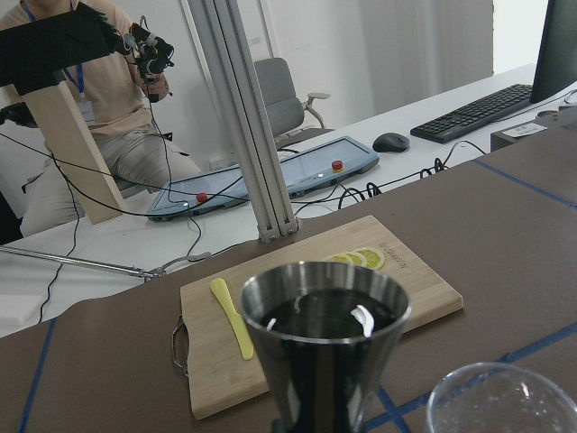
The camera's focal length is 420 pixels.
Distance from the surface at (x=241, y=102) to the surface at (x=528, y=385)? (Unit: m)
0.515 m
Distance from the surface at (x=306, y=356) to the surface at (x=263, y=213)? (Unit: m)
0.525 m
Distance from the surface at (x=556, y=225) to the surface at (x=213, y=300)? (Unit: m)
0.492 m
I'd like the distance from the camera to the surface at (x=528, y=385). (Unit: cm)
19.4 cm
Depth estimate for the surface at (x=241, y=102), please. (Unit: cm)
60.9 cm
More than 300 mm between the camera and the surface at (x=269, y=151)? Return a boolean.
True
